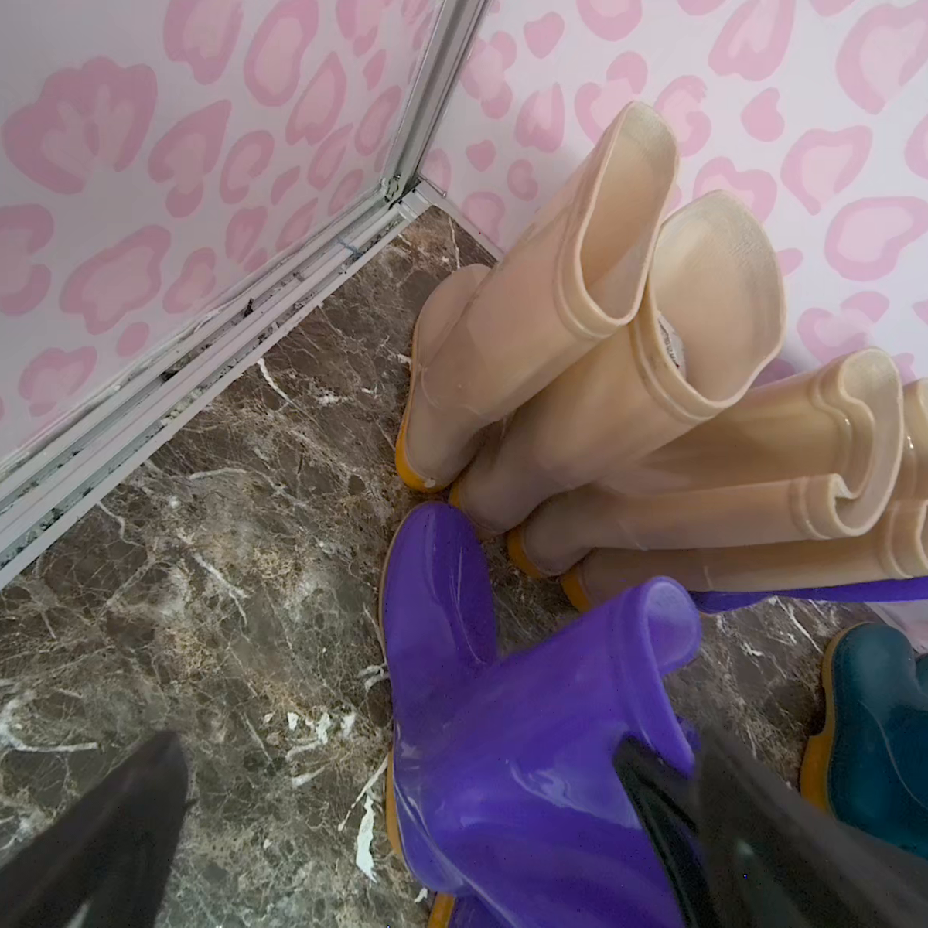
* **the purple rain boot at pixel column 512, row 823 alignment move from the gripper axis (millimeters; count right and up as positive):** (+32, -133)
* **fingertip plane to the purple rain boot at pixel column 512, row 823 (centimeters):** 6.6
